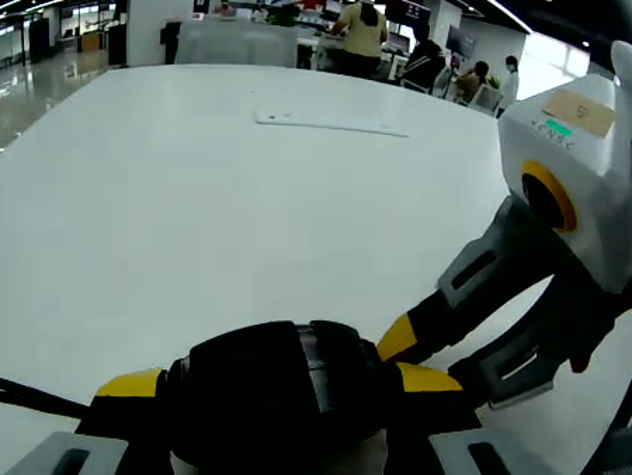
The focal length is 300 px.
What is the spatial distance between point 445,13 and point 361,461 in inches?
290.43

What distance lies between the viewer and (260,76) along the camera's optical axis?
0.683 m

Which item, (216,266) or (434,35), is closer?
(216,266)

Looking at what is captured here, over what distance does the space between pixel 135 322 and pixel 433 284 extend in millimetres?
224

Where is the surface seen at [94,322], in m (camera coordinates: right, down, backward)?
(-0.141, 0.057, -0.148)

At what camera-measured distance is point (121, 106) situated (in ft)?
1.389

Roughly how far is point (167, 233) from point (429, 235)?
0.795 ft

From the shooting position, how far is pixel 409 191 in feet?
1.124

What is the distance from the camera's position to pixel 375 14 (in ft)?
7.456

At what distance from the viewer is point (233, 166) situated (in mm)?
315

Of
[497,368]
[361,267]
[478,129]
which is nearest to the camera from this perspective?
[497,368]

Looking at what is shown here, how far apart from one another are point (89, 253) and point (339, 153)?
31.5 cm

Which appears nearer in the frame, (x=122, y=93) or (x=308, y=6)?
(x=122, y=93)

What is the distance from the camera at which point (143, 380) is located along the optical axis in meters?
0.079

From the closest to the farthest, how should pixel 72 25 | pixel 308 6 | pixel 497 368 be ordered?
pixel 497 368 → pixel 72 25 → pixel 308 6

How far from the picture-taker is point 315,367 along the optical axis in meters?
0.083

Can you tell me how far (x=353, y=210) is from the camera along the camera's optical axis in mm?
291

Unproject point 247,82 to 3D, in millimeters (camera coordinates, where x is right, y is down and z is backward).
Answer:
(-157, -367, -623)

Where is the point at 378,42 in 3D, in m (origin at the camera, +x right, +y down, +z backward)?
(0.661, -1.910, -2.452)

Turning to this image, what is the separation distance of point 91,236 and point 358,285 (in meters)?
0.222

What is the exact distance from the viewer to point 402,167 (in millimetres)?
390

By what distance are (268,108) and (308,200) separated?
0.912ft

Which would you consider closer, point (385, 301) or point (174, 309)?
point (174, 309)
